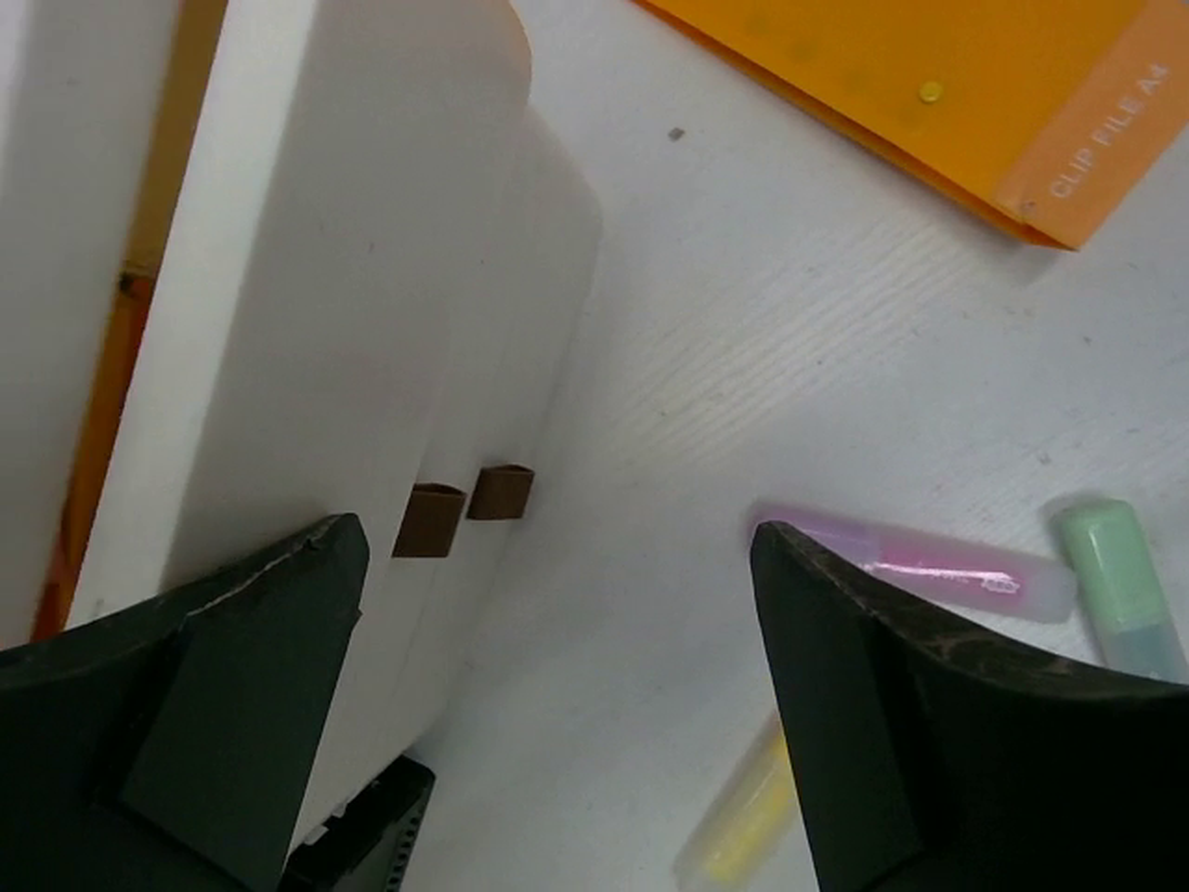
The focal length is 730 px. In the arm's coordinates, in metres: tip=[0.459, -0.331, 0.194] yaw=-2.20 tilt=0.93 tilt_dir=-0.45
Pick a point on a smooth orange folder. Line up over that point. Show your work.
Smooth orange folder: pixel (1030, 110)
Where the gripper would land: (662, 500)
Gap right in the image ≈ 0.135 m
Gap up in the image ≈ 0.141 m
Image right, in the arm's axes = (cos(yaw), sin(yaw)) = (cos(-2.20), sin(-2.20)) = (-0.589, -0.808)
Image up, in the arm's axes = (-sin(yaw), cos(yaw)) = (0.808, -0.589)
Move = gap right * image right + gap up * image up = 0.135 * (-0.589, -0.808) + 0.141 * (0.808, -0.589) = (0.034, -0.192) m
Target = tip + move = (0.459, -0.331) + (0.034, -0.192) = (0.493, -0.523) m
Distance to move = sqrt(0.034^2 + (-0.192)^2) = 0.195 m
Already lined up (within 0.02 m)? 0.195 >= 0.02, so no
